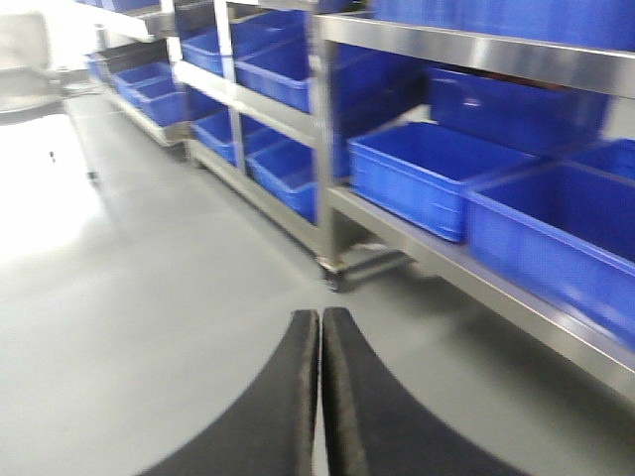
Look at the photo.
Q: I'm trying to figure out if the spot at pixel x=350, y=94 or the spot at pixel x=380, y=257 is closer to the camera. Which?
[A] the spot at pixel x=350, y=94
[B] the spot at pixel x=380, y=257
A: A
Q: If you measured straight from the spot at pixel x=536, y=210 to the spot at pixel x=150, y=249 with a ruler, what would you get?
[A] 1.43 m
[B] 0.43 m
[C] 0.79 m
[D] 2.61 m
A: A
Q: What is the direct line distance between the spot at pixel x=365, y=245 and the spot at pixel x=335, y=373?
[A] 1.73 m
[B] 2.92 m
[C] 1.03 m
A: A
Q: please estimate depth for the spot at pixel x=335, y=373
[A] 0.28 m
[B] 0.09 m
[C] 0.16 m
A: B
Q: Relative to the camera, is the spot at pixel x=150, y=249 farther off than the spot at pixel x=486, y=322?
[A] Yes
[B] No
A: A
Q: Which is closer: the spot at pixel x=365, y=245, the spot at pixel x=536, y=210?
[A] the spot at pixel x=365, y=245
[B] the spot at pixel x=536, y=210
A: B
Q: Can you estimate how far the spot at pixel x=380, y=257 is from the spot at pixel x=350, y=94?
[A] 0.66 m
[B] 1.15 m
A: A
